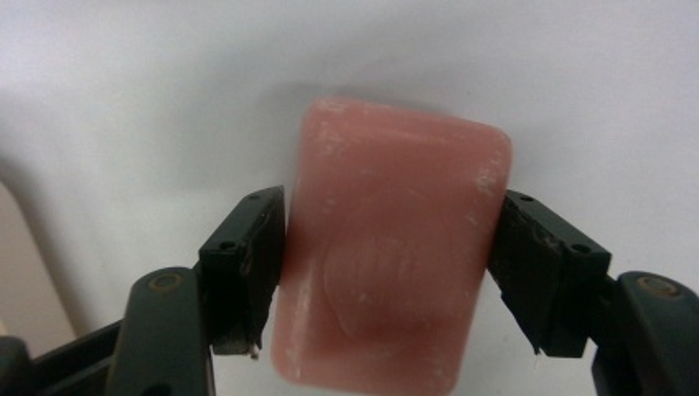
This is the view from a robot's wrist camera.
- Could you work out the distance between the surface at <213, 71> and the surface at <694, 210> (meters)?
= 0.164
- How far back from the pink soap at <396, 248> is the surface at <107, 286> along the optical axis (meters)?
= 0.039
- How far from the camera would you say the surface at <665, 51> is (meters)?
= 0.110
